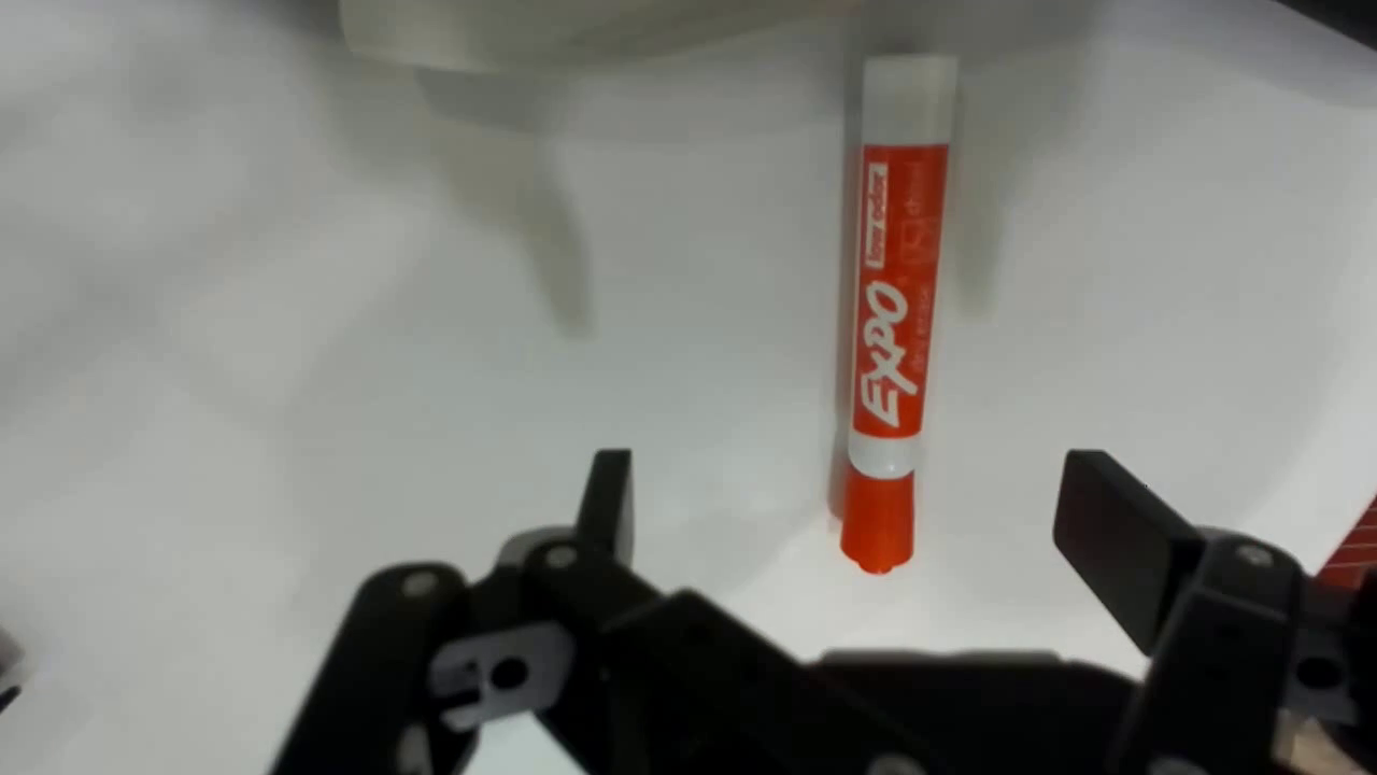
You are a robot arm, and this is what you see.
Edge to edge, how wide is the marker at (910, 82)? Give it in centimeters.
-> 1.6cm
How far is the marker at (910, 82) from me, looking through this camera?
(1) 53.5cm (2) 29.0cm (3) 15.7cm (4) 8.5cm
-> 3
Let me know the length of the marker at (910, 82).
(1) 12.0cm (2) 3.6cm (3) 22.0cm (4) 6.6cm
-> 1
